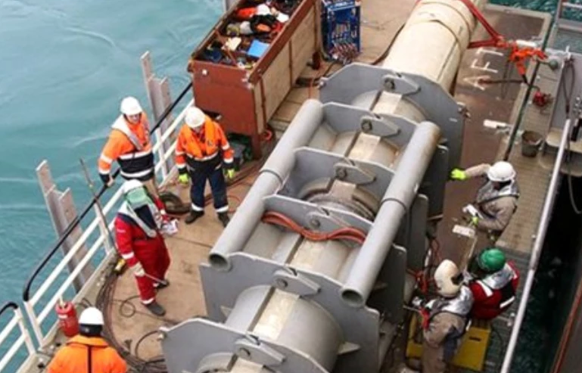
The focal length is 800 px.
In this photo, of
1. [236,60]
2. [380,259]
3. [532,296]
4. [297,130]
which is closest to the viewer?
[380,259]

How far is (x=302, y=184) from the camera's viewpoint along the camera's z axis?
8337 millimetres

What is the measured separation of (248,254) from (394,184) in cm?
158

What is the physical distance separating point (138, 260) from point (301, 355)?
4.20 m

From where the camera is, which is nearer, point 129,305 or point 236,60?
point 129,305

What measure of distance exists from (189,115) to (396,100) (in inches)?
119

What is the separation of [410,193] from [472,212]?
7.83ft

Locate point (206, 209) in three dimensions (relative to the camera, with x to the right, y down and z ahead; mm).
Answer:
(-1282, 347, 12214)

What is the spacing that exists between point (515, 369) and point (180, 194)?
6768mm

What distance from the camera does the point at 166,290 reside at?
1090 cm

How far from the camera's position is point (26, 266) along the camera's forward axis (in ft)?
60.6

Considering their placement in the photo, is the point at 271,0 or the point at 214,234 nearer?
the point at 214,234

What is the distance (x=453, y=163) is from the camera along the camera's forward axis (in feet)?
31.0

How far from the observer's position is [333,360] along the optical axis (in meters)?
7.16

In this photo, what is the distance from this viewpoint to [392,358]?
962 centimetres

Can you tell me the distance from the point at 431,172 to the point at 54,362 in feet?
14.9

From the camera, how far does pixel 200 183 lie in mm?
11306

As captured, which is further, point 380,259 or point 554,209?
point 554,209

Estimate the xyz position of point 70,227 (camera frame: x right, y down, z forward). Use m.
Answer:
(-3.00, 0.56, 10.86)

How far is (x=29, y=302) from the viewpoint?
9.70 m

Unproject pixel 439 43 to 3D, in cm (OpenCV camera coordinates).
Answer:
(181, -175, 983)

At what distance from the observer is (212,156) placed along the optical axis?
1091 centimetres

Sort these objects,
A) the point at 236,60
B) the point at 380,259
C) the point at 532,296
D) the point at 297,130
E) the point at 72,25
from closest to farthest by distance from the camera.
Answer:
the point at 380,259
the point at 297,130
the point at 236,60
the point at 532,296
the point at 72,25
